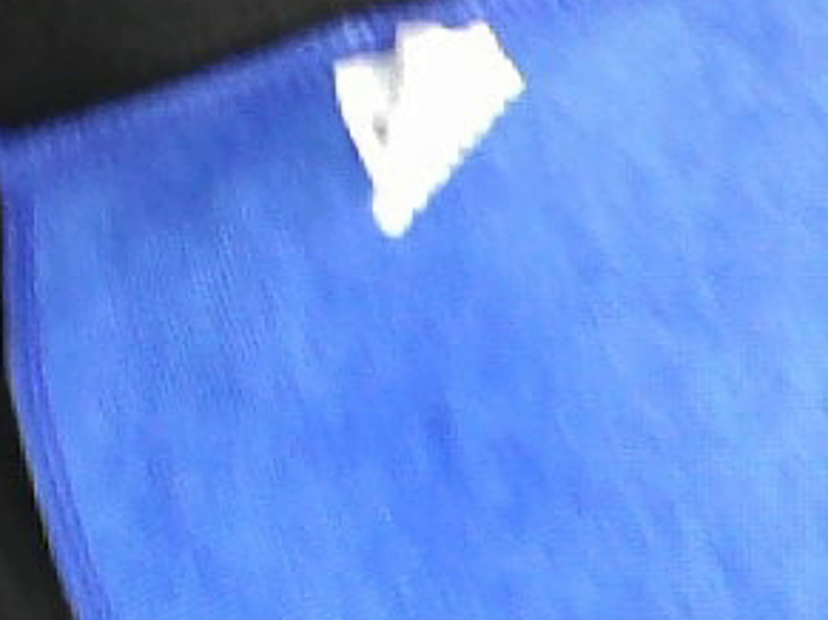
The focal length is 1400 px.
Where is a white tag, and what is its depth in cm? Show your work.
Position in the image: (416, 103)
Endpoints: (358, 154), (514, 65)
Size in pixels = sqrt((514 - 358)**2 + (154 - 65)**2) = 180 px
True size ~ 2.7 cm
Distance from the camera = focal length * true size / size in pixels = 1400 * 2.7 / 180 = 21.0 cm
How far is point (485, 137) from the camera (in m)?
0.20
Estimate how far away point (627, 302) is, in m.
0.21
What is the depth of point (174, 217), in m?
0.19
